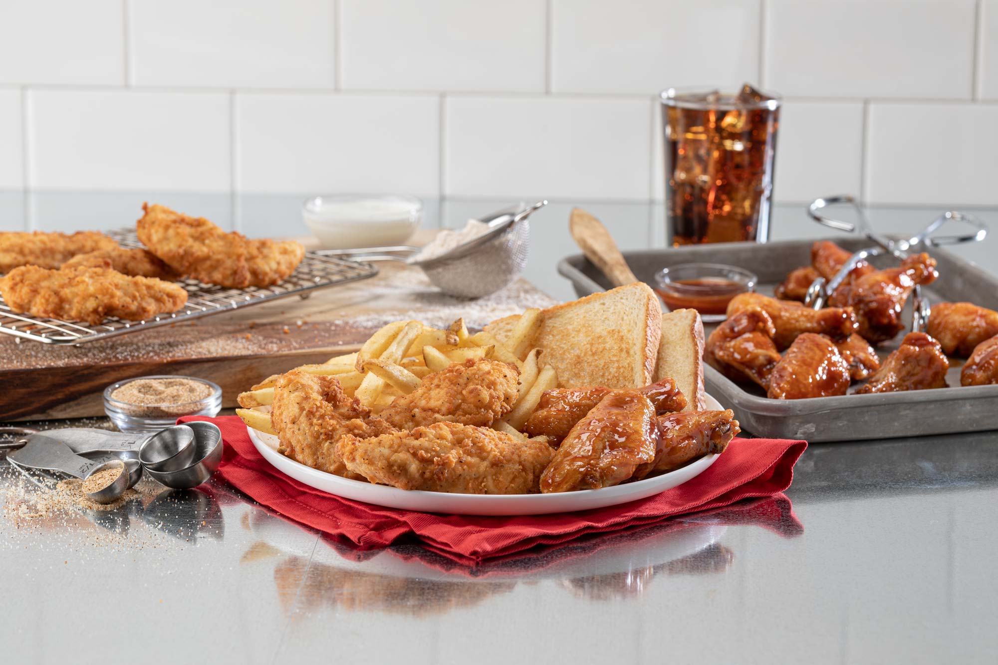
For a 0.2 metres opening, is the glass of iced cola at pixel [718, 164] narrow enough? yes
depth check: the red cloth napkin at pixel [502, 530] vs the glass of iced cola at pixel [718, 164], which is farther the glass of iced cola
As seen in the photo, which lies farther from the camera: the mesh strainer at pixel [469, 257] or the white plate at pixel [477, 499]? the mesh strainer
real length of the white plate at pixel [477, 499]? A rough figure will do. 0.24 metres
